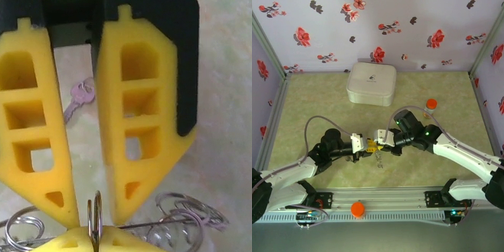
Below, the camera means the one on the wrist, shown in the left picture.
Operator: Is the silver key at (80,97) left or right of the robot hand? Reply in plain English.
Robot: To center on the silver key at (80,97), the arm must translate left.
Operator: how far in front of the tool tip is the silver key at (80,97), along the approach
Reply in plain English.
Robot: The remaining forward travel before the fingers are even with the silver key at (80,97) is 21.7 cm.
